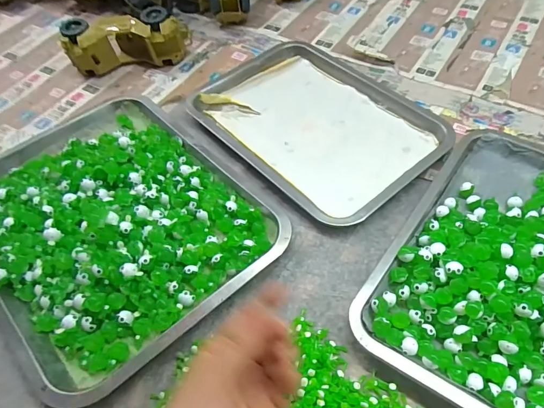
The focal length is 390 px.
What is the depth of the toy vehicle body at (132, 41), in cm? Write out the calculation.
Edge pixels: (63, 50), (189, 32)
Physical size ≈ 18.8 cm
Apparent size = √((189 − 63)² + (50 − 32)²) = 127 px
Distance = focal length × physical size ÷ apparent size = 390 × 18.8 ÷ 127 = 57.7 cm
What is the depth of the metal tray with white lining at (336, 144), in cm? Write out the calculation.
Edge pixels: (247, 61), (402, 188)
Physical size ≈ 26.0 cm
Apparent size = √((402 − 247)² + (188 − 61)²) = 200 px
Distance = focal length × physical size ÷ apparent size = 390 × 26.0 ÷ 200 = 50.7 cm
